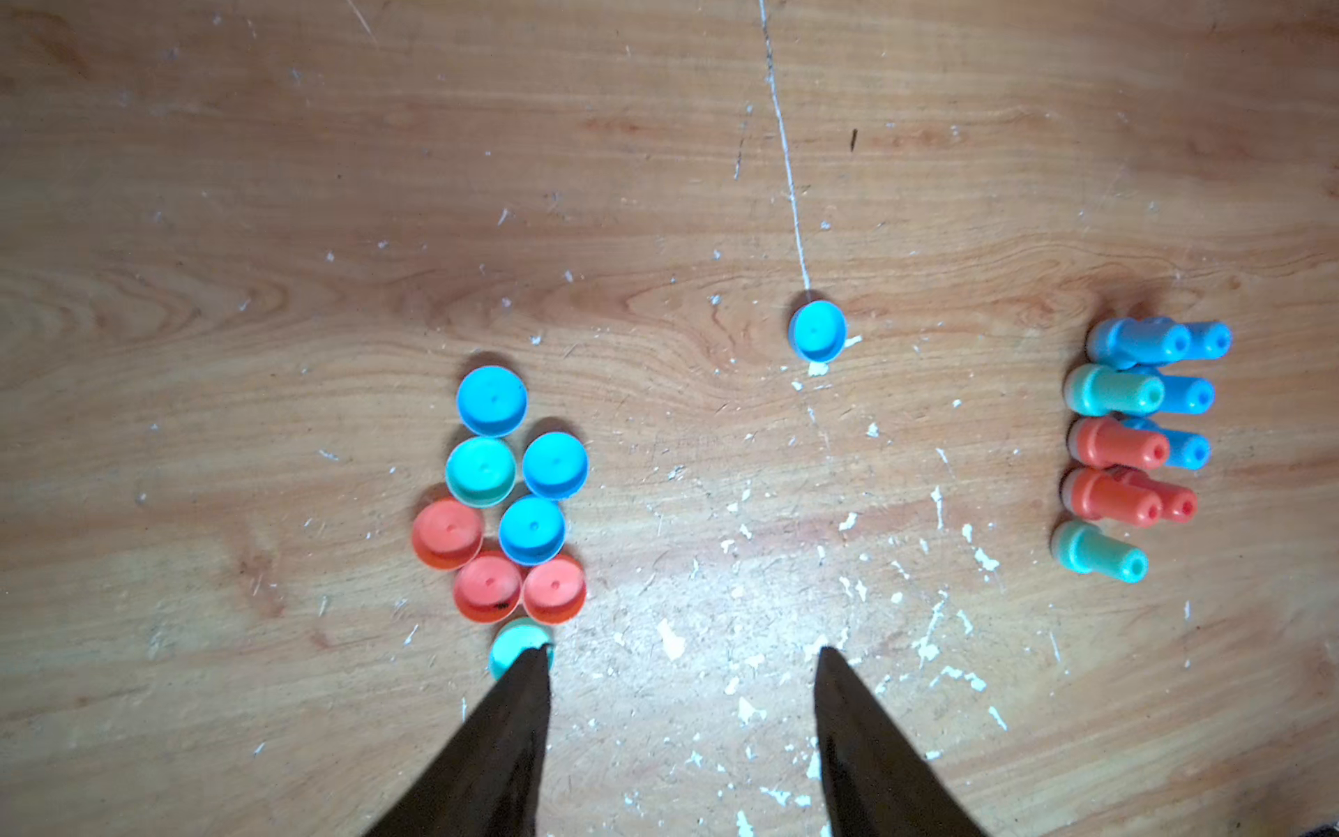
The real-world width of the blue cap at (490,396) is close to 3 cm.
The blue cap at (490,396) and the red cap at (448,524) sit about 5 cm from each other.
